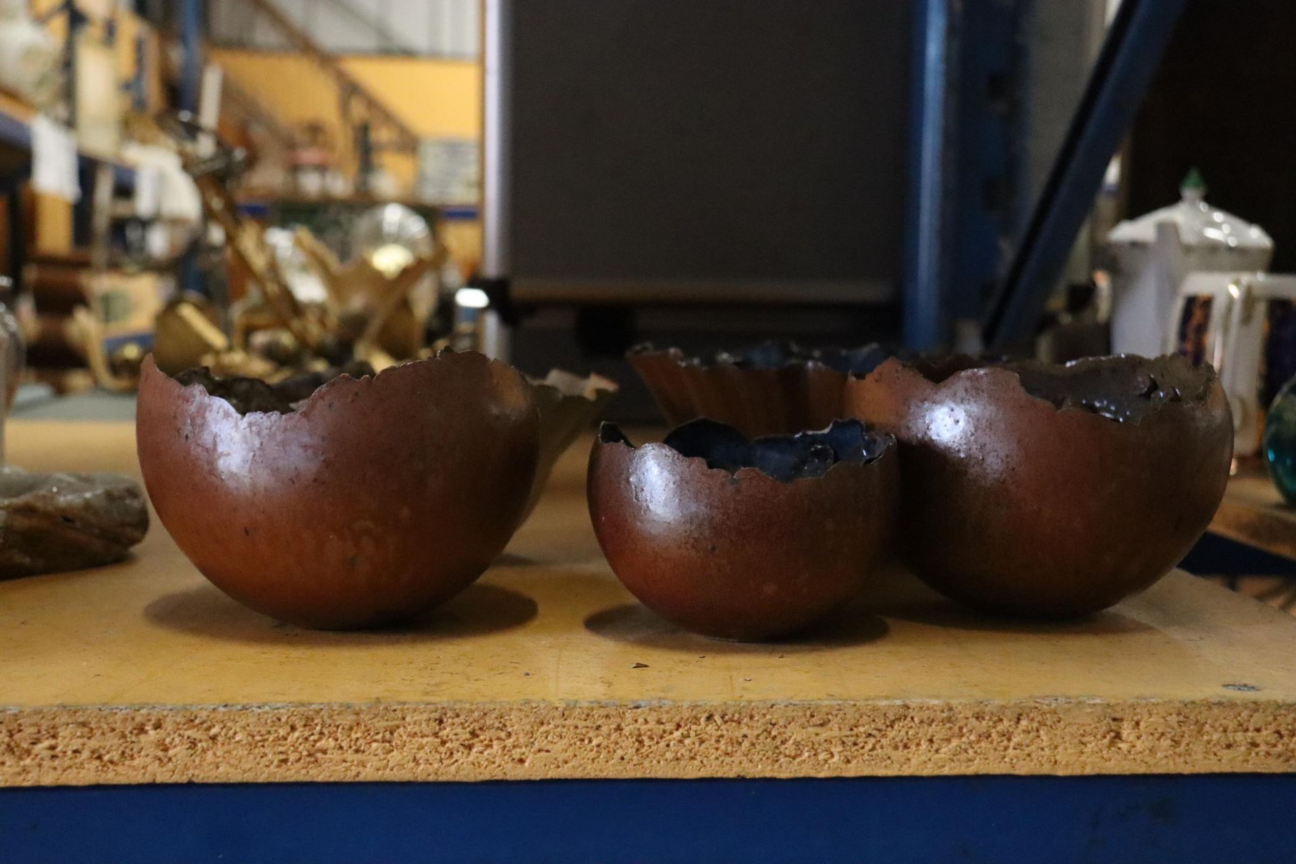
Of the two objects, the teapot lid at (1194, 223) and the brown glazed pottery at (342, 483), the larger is the brown glazed pottery.
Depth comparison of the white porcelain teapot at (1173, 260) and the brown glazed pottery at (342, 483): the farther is the white porcelain teapot.
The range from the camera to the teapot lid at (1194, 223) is 109.8 centimeters.
